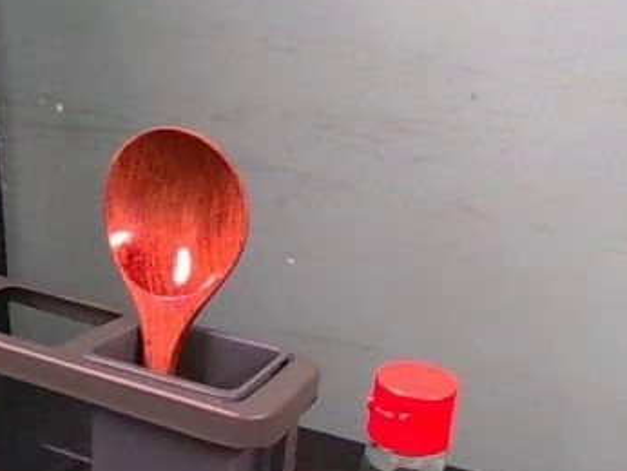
Question: Camera-to-pixel (580, 64) range? Measure in centimetres. Leave out the unit.
Answer: 71

Question: Camera-to-pixel (441, 328) range? Measure in centimetres. Leave out the unit.
Answer: 81

Question: Camera-to-pixel (530, 365) range? Measure in centimetres. Leave out the unit.
Answer: 78

Question: Camera-to-pixel (64, 374) range? Measure in centimetres. Leave out the unit.
Answer: 24

Question: Camera-to-pixel (95, 125) range? Measure in centimetres. Leave out the unit.
Answer: 89

